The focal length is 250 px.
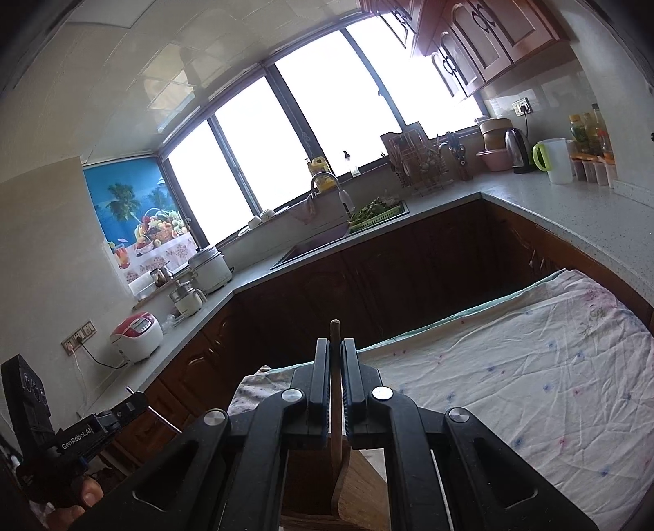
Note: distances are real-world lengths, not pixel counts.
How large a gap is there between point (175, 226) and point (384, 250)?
185.8 centimetres

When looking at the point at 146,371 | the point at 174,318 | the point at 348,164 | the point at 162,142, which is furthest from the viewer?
the point at 162,142

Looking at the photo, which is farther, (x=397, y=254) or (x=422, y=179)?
(x=422, y=179)

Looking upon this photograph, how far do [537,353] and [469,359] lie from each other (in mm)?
111

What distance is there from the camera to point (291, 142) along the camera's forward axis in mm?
1689

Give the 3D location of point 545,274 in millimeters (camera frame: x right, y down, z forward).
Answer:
(619, -17, 539)

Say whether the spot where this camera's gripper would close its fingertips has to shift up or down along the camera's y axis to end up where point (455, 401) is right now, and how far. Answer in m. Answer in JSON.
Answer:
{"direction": "down", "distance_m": 0.126}

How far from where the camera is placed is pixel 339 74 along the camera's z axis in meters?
1.379

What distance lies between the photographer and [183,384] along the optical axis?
916 mm

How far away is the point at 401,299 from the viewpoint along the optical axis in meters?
1.232

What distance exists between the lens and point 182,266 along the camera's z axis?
6.127ft

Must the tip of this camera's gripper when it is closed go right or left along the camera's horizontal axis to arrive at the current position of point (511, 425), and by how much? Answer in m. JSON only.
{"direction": "right", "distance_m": 0.209}

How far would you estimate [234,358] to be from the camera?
1.268m

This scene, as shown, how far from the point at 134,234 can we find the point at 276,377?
179.8 centimetres

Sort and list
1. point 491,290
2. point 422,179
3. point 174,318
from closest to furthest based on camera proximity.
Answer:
point 491,290
point 422,179
point 174,318

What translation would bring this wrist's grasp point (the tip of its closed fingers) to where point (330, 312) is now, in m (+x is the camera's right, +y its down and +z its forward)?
(-0.014, 0.137, 1.220)

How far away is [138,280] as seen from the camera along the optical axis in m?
1.355

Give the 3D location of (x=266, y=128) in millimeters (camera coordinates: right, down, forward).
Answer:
(-515, -1195, 1667)

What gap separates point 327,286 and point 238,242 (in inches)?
41.03

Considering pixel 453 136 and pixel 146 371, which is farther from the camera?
pixel 453 136

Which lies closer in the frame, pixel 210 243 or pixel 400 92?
pixel 400 92

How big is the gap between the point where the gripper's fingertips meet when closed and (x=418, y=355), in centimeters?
31.4

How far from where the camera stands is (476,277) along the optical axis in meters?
1.083

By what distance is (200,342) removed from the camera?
109.0 cm

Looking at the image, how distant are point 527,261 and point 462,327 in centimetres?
52.8

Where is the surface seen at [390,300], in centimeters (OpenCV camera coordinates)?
(29.3, 10.1, 124.7)

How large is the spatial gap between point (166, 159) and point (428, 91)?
92.74 inches
